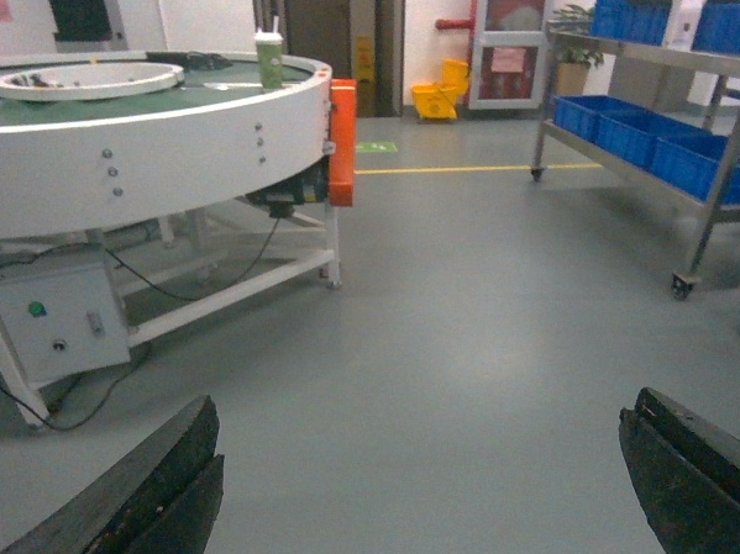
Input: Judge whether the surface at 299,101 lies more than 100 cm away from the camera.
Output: Yes.
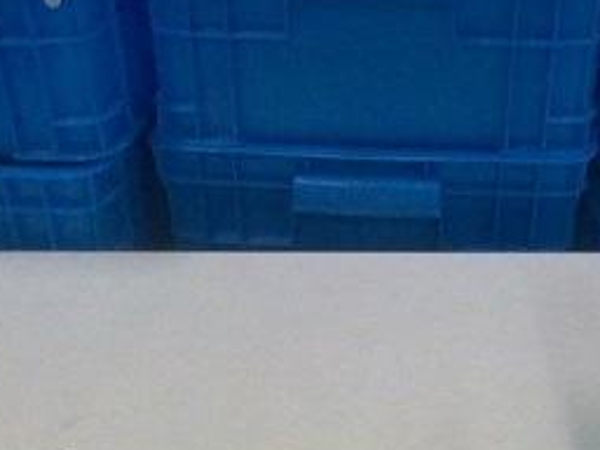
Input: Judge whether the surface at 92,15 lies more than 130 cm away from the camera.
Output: No.
